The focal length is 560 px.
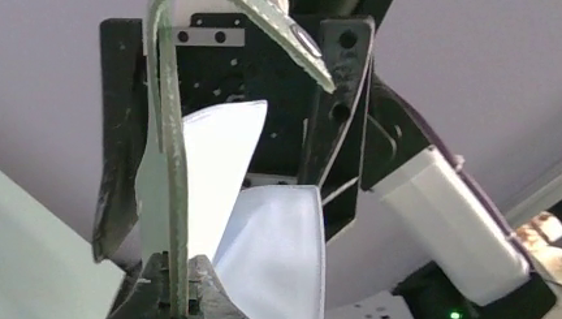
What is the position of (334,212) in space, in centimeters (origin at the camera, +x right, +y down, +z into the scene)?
(2.6, 2.7, 28.8)

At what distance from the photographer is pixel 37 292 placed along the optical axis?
2.023 feet

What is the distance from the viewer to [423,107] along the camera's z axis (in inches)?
30.31

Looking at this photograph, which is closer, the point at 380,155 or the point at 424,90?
the point at 380,155

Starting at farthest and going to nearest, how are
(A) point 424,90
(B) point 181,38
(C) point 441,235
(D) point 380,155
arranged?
1. (A) point 424,90
2. (C) point 441,235
3. (D) point 380,155
4. (B) point 181,38

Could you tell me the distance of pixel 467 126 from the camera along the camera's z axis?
0.784 m

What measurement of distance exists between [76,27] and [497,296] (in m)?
0.575

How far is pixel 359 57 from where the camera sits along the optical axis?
264 millimetres

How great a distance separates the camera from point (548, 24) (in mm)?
741

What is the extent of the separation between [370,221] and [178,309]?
739 mm

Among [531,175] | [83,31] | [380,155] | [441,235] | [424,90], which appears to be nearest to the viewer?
[380,155]

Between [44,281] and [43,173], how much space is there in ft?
0.666

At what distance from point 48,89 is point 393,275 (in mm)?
568

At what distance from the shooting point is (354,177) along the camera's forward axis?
0.289 metres

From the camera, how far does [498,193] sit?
0.823 m

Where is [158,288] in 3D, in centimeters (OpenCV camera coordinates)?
(-2.5, 2.6, 11.0)

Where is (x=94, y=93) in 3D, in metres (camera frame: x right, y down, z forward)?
(-0.257, -0.092, 0.747)

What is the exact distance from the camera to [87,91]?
745 millimetres

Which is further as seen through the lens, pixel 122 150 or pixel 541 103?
pixel 541 103

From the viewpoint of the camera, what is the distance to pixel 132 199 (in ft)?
0.863

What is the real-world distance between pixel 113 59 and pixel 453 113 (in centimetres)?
58.5

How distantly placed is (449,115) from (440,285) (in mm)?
319
